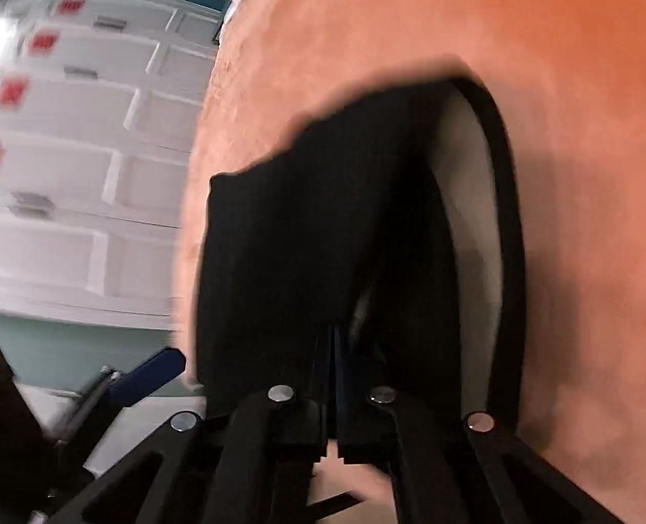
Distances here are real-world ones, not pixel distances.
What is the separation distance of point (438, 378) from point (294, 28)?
44.9 cm

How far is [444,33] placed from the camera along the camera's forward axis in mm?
146

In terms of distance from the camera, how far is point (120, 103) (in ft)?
3.909

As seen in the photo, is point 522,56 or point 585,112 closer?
point 585,112

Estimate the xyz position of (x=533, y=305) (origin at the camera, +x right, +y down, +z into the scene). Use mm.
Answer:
(81, 17, 101)

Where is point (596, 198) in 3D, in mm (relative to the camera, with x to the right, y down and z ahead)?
(101, -22, 81)

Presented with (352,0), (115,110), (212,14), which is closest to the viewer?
(352,0)

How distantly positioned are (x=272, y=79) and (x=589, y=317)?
434mm

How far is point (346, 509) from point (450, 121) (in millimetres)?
254

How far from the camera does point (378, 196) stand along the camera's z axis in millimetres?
145

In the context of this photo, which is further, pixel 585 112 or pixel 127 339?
pixel 127 339

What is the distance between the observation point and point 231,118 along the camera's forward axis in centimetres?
51.2

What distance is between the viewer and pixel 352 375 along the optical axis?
90mm

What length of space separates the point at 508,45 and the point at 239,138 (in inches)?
16.30

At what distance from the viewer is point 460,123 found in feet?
0.441

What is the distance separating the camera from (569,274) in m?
0.089

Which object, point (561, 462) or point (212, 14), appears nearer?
point (561, 462)

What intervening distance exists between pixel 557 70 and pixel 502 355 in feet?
0.424

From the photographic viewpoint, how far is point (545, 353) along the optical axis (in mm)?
93

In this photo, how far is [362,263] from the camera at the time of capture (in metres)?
0.152

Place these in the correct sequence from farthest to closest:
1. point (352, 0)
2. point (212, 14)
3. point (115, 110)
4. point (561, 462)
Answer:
1. point (212, 14)
2. point (115, 110)
3. point (352, 0)
4. point (561, 462)

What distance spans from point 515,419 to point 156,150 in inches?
63.28

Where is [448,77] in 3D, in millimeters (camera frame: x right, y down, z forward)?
(66, -97, 136)
